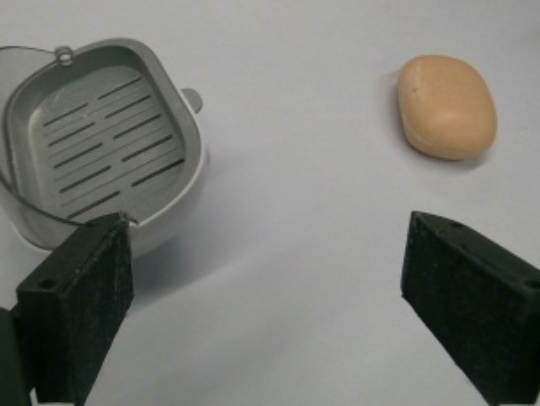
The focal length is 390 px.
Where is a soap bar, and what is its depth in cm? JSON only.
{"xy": [447, 107], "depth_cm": 22.8}
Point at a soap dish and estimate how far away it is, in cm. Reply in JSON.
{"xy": [92, 149], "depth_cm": 18.6}
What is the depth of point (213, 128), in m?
0.24
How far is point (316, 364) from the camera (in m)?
0.16
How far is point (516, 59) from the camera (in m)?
0.31
